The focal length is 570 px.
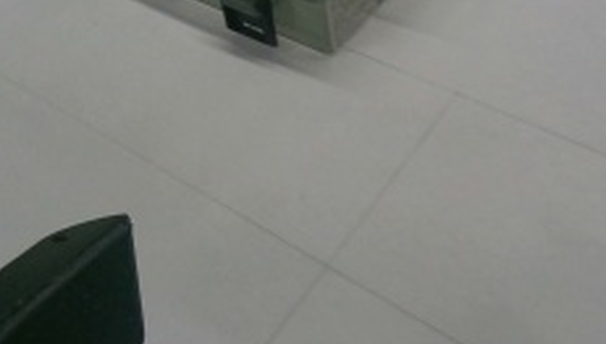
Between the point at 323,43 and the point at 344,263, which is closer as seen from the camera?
the point at 344,263

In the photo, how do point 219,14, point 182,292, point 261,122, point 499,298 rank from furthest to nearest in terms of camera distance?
point 219,14 > point 261,122 > point 182,292 > point 499,298

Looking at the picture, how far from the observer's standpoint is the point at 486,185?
20.7cm

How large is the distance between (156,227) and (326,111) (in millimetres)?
82

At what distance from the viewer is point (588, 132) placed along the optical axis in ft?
0.700

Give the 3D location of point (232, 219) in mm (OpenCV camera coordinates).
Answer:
(-26, 18, 217)

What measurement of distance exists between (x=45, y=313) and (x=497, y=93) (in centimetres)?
20.2

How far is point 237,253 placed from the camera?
8.21 inches

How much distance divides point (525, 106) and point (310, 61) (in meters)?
0.095

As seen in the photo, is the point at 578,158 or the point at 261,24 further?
the point at 261,24

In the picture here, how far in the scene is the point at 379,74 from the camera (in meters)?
0.247

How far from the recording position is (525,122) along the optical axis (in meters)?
0.221

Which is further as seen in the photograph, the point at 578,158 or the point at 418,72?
the point at 418,72

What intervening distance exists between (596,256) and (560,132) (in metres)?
0.054

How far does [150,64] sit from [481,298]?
0.597 feet

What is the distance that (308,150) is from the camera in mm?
230

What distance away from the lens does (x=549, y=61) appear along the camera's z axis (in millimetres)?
236

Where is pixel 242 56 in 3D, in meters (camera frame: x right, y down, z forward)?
(-0.026, -0.052, 0.268)

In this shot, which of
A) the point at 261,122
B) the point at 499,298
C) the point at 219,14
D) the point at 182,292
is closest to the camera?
the point at 499,298

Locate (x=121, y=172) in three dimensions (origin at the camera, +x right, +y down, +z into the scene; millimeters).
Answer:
(-72, 0, 240)

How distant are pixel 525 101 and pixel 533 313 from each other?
0.300ft

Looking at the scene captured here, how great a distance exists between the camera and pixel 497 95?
0.231 m

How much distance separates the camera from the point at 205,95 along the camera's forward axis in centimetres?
25.7
